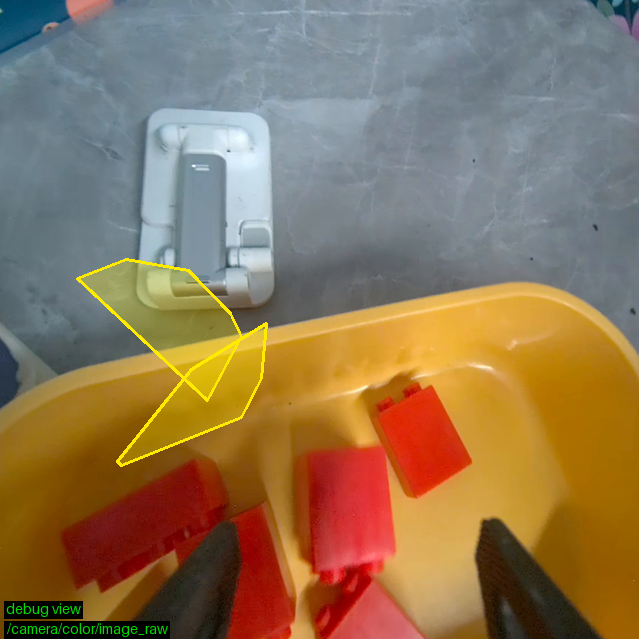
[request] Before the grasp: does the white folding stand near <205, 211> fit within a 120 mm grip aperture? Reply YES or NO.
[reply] YES
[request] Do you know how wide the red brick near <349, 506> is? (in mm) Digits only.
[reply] 34
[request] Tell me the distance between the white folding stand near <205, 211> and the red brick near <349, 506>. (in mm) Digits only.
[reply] 144
